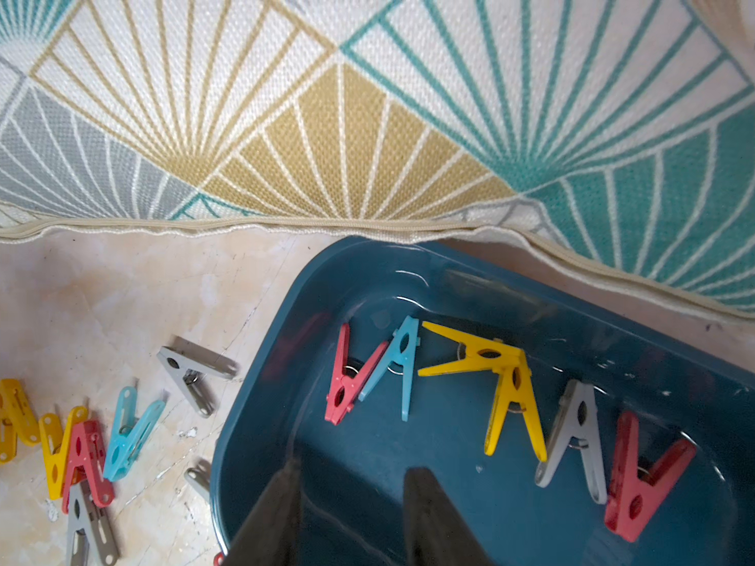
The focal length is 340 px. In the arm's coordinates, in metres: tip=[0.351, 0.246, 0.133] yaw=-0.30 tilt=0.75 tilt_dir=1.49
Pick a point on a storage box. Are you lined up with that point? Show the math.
Storage box: pixel (517, 541)
Spot straight below the gripper: (387, 448)
Error right in the image ~ 0.069 m
Error up in the image ~ -0.041 m
Image right, in the arm's axes = (cos(yaw), sin(yaw)) = (cos(-0.30), sin(-0.30)) = (0.955, -0.296)
Image up, in the arm's axes = (-sin(yaw), cos(yaw)) = (0.296, 0.955)
Move = error right * image right + error up * image up = 0.069 * (0.955, -0.296) + (-0.041) * (0.296, 0.955) = (0.054, -0.060) m
Goal = tip + move = (0.351, 0.246) + (0.054, -0.060) = (0.405, 0.186) m
Distance to move = sqrt(0.054**2 + (-0.060)**2) = 0.081 m
Lined up (within 0.02 m)? 0.081 >= 0.02, so no
